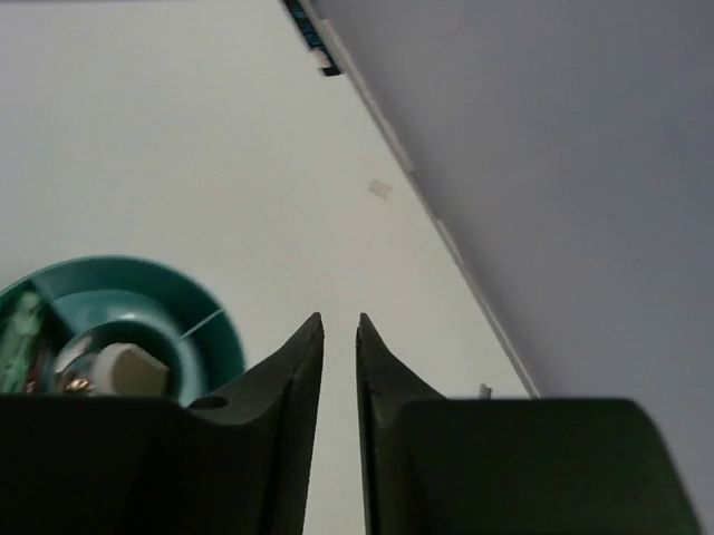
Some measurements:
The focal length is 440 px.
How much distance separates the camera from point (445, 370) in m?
From the lens, point (445, 370) is about 0.501 metres away.

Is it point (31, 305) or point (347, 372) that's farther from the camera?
Between point (31, 305) and point (347, 372), the one lying at greater depth is point (347, 372).

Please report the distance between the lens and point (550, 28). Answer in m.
The distance from the camera to point (550, 28) is 0.404 metres.

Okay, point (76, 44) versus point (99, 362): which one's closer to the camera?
Between point (76, 44) and point (99, 362), the one that comes first in depth is point (99, 362).

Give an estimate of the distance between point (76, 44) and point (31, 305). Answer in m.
Taking depth into account, point (76, 44) and point (31, 305) are 0.273 metres apart.

